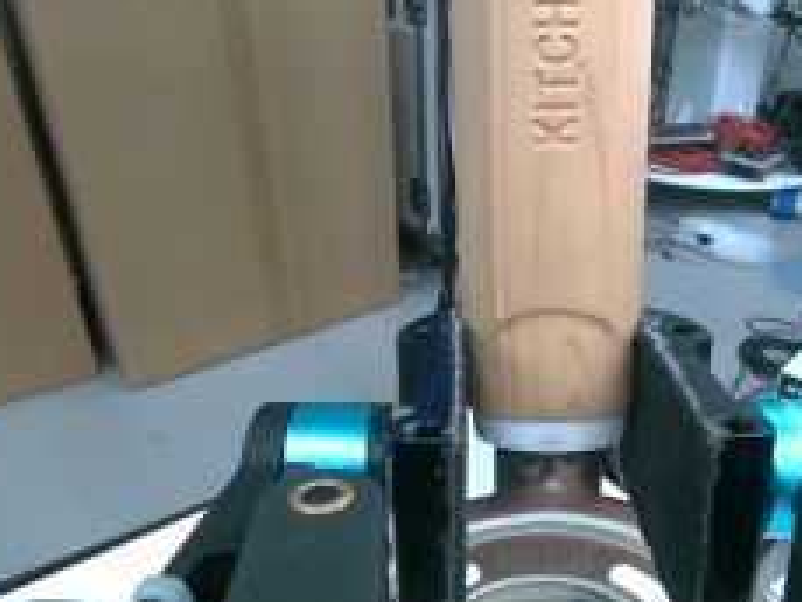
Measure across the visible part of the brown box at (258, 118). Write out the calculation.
True span ≈ 72.9 cm
Opposite edges: (65, 174), (388, 82)
Apparent span = √((388 - 65)² + (174 - 82)²) = 336 px
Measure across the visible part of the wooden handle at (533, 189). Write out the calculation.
True span ≈ 2.3 cm
Opposite edges: (460, 189), (642, 189)
Apparent span = 642 - 460 = 182 px
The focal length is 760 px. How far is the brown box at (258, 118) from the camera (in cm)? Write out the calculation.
Distance = focal length × true span / apparent span = 760 × 72.9 / 336 = 164.9 cm
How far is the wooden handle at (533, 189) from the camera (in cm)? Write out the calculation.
Distance = focal length × true span / apparent span = 760 × 2.3 / 182 = 9.6 cm
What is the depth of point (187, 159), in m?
1.579
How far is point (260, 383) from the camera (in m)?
1.763
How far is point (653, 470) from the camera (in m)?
0.092
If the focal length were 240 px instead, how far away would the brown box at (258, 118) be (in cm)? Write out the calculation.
Distance = focal length × true span / apparent span = 240 × 72.9 / 336 = 52.1 cm
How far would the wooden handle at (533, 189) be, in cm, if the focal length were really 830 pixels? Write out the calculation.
Distance = focal length × true span / apparent span = 830 × 2.3 / 182 = 10.5 cm
